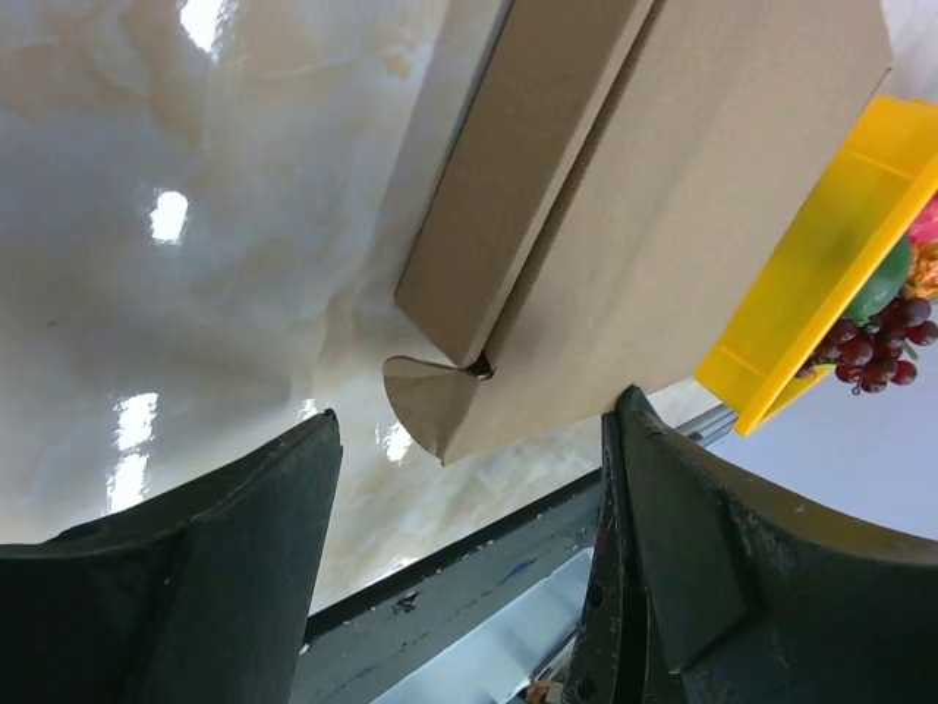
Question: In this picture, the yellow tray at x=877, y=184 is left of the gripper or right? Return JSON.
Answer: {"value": "right"}

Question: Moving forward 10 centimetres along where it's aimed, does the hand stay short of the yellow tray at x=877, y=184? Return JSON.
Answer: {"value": true}

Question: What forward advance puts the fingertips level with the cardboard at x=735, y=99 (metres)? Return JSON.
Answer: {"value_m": 0.060}

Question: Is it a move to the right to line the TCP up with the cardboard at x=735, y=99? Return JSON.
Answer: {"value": true}

